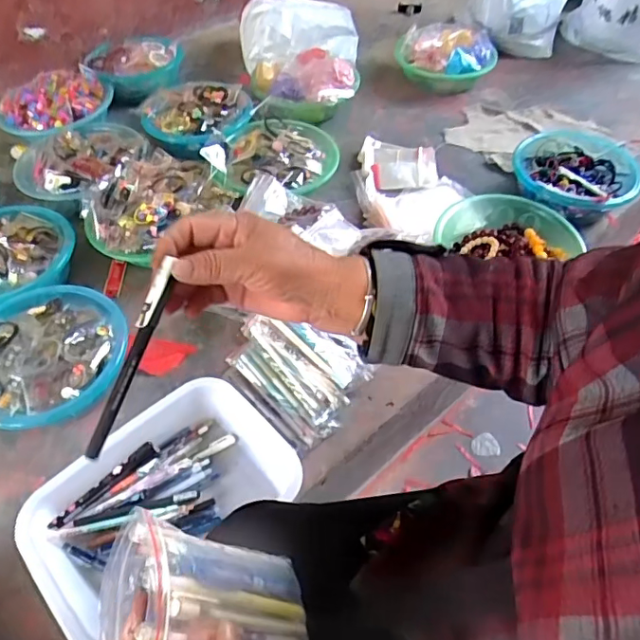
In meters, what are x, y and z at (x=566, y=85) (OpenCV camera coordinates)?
(0.606, -0.575, 1.296)

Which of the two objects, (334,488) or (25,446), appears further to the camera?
(334,488)

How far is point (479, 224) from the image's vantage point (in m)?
0.971

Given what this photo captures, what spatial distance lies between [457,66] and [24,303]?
1.023 meters

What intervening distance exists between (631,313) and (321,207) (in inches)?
26.09

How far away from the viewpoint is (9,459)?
0.709m

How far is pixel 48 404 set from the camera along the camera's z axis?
69.9 centimetres

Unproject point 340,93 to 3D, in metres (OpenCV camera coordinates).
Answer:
(0.045, -0.492, 1.147)

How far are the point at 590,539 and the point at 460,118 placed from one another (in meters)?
1.137

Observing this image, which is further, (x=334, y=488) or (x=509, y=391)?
(x=334, y=488)

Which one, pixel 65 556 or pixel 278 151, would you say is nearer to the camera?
pixel 65 556

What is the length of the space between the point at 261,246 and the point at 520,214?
716 millimetres

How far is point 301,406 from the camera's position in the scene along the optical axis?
2.291ft

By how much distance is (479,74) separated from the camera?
1238 mm

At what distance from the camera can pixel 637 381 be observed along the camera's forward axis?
277 mm

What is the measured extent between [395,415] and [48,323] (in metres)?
0.509

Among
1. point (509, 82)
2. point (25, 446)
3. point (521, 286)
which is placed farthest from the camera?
point (509, 82)

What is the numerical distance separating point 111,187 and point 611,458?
86.5 cm

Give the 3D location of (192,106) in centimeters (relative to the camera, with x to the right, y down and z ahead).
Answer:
(-26.3, -43.9, 108.7)

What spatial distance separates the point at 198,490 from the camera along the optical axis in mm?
681

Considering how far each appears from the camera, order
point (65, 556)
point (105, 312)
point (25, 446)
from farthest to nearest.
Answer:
point (105, 312)
point (25, 446)
point (65, 556)

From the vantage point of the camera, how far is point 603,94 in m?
1.288

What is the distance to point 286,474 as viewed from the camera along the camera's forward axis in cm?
65.2
